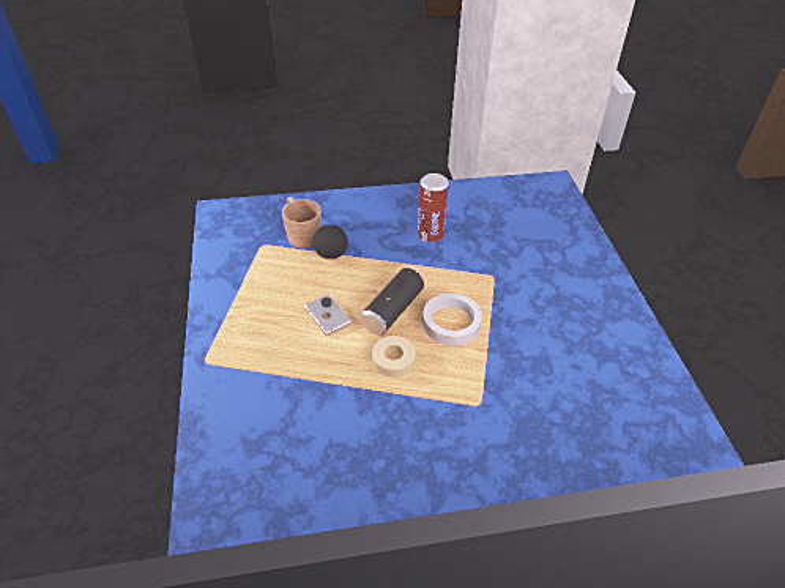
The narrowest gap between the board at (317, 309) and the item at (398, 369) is 70 mm.
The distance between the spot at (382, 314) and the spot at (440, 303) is 123 mm.
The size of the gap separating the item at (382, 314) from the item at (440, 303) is 25 mm.
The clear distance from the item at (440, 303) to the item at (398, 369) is 44 mm.
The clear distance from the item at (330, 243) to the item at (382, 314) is 119 mm.
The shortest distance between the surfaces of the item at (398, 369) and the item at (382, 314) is 10 mm.
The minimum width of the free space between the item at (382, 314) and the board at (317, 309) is 20 mm.
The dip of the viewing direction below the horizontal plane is 46°.
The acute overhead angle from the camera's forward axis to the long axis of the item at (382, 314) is 32°.
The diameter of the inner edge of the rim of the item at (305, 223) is 67 mm.
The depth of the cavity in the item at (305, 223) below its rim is 61 mm.
